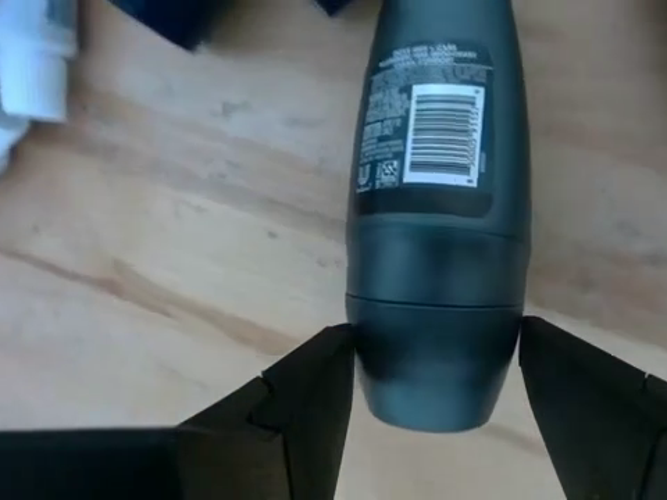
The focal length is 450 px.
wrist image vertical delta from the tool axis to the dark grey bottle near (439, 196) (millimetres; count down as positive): -34
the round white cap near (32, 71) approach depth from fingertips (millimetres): 48
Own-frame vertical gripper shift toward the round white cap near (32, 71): up
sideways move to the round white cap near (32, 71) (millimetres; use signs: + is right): -119
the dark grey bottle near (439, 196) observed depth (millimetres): 97
